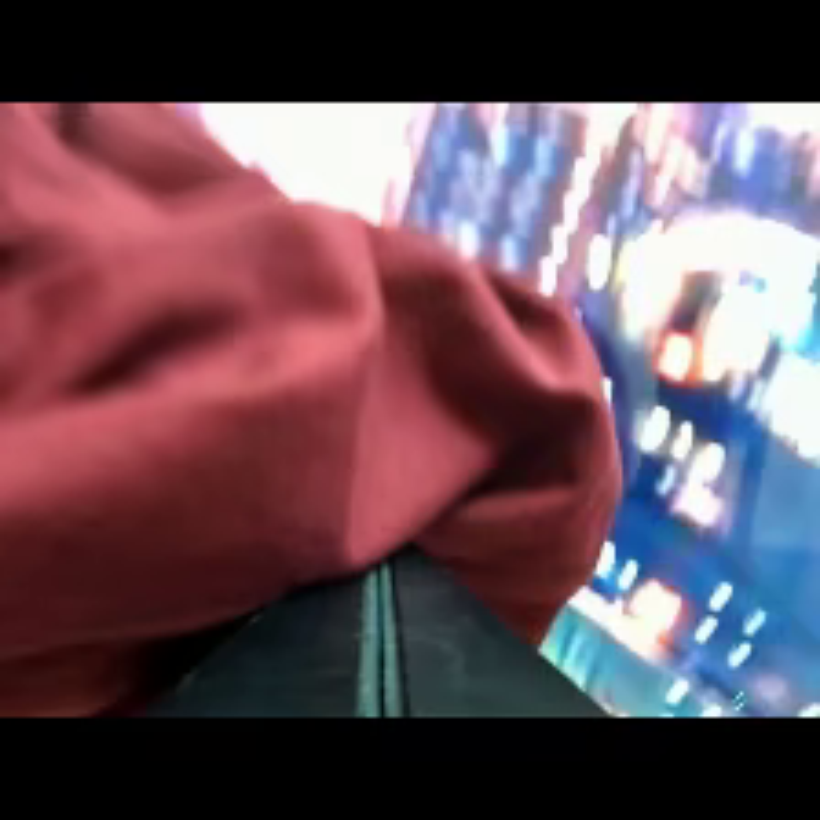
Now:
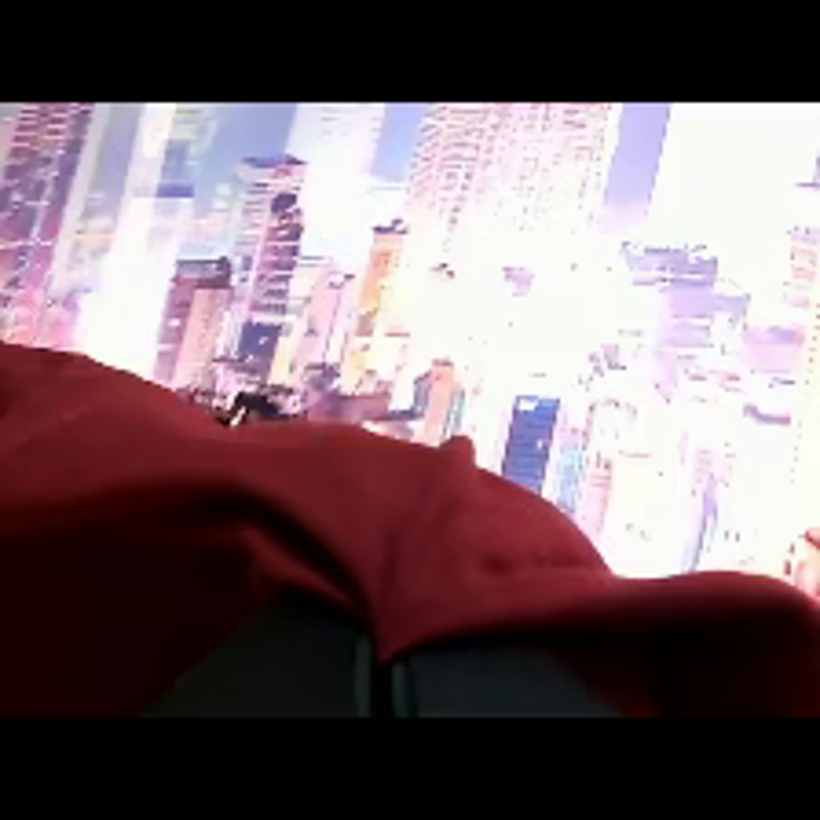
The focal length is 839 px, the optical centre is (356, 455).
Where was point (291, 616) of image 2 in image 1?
on the gripper
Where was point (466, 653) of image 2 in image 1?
on the gripper
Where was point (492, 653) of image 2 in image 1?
on the gripper
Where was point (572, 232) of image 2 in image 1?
out of view
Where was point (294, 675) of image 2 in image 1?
on the gripper
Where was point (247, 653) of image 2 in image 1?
on the gripper
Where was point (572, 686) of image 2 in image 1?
on the gripper
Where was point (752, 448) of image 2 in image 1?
out of view
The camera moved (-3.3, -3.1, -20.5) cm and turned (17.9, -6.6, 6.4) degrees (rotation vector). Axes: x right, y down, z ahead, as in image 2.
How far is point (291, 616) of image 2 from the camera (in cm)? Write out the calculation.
Match in image 1: it moves with the camera, so can't triangulate
Estimated depth ≈ 12.0 cm
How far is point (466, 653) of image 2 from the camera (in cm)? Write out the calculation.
Match in image 1: it moves with the camera, so can't triangulate
Estimated depth ≈ 10.7 cm
